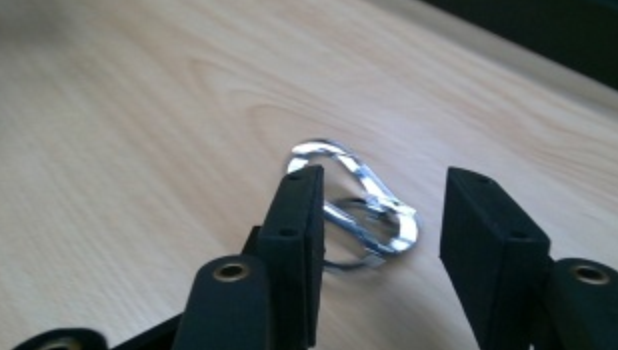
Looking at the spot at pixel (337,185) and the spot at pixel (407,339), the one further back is the spot at pixel (337,185).
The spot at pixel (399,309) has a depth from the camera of 12.4 centimetres.
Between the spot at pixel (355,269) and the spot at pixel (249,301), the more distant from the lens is the spot at pixel (355,269).
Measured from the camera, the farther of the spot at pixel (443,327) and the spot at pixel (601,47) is the spot at pixel (601,47).
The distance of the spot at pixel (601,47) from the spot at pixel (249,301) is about 15.0 centimetres.
